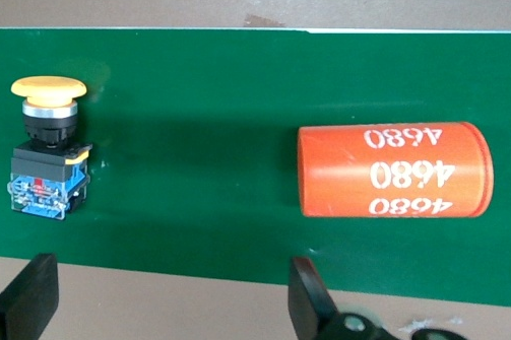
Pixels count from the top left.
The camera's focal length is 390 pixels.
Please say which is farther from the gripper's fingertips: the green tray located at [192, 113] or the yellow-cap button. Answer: the yellow-cap button
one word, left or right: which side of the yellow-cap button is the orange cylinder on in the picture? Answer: right
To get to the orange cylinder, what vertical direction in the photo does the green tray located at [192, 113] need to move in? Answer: down
